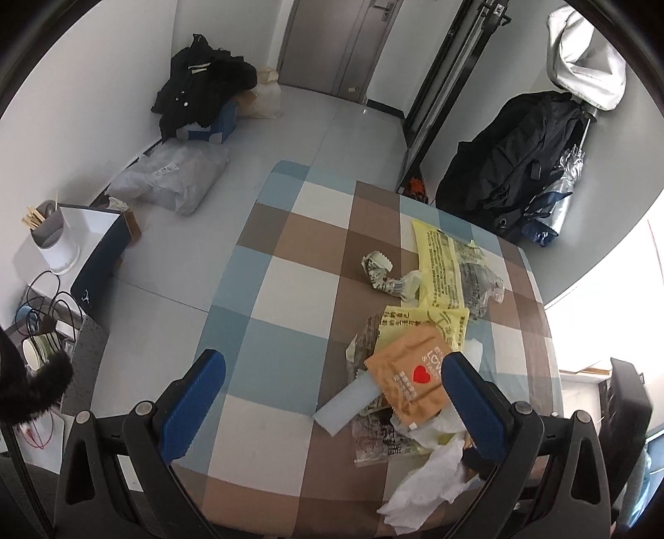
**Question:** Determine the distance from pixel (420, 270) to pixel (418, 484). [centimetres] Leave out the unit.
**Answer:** 20.0

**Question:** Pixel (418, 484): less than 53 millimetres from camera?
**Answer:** nope

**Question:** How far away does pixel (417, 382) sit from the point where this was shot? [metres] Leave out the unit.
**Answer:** 0.165

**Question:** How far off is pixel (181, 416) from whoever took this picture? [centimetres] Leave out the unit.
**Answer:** 6.4

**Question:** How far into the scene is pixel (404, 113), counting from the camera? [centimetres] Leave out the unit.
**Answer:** 189.0

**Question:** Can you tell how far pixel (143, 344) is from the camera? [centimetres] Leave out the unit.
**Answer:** 50.4

